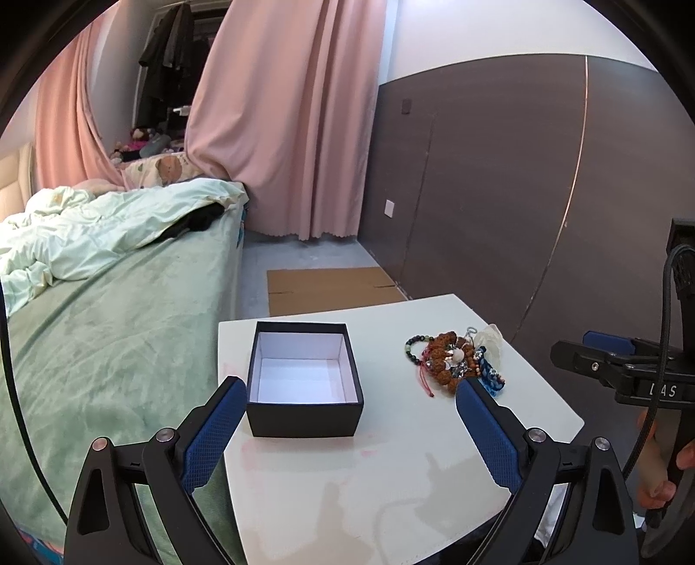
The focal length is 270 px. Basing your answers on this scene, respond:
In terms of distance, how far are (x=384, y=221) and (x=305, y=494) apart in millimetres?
1499

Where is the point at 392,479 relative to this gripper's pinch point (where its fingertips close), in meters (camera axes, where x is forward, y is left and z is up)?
(0.079, -0.040, -0.131)

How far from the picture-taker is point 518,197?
65.7 centimetres

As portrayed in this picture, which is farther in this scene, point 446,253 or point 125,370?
point 446,253

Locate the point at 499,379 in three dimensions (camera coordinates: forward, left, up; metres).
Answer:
(0.309, -0.200, -0.104)

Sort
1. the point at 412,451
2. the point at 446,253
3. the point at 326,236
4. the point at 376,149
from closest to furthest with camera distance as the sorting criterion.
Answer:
the point at 412,451 → the point at 446,253 → the point at 376,149 → the point at 326,236

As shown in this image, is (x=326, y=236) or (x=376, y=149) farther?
(x=326, y=236)

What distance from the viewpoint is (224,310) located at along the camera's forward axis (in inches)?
18.49

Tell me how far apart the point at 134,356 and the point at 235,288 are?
1.762ft

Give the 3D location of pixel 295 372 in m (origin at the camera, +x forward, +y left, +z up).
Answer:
(0.307, 0.065, -0.083)

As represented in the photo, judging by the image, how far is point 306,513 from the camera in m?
0.172

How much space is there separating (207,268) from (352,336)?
34.6 cm

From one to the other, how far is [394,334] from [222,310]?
1.001 ft

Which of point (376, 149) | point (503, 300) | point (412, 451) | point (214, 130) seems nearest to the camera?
point (412, 451)

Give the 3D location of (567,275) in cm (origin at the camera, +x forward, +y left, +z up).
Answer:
(53.5, -57.7, 7.2)

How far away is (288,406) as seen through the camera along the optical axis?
204mm

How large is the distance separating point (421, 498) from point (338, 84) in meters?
1.787

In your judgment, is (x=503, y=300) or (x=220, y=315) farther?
(x=503, y=300)

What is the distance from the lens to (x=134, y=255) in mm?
498

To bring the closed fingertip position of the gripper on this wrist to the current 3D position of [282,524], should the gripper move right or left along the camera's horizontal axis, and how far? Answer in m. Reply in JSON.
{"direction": "left", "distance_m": 0.055}

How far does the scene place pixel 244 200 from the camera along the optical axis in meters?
1.308

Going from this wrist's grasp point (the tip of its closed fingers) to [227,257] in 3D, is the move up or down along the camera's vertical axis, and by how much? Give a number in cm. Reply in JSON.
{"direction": "up", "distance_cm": 14.6}

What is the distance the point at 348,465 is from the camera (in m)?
0.219

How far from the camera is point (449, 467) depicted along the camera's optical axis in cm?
22.1

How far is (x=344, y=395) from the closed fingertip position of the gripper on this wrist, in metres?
0.166

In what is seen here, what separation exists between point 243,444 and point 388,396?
17.0 centimetres

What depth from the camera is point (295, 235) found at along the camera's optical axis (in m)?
1.900
